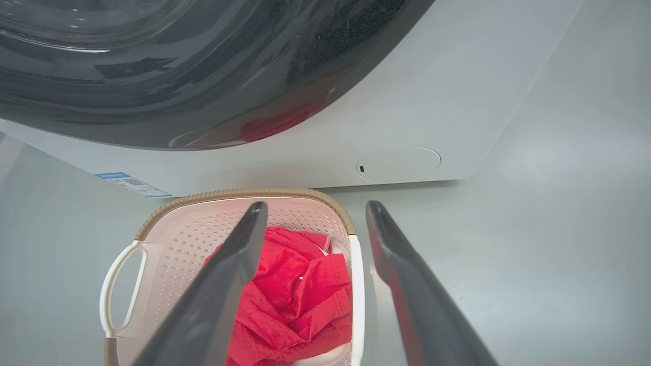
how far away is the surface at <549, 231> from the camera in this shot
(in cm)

32 cm

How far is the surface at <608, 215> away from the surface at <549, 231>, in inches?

3 in

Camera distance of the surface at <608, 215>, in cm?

31 cm

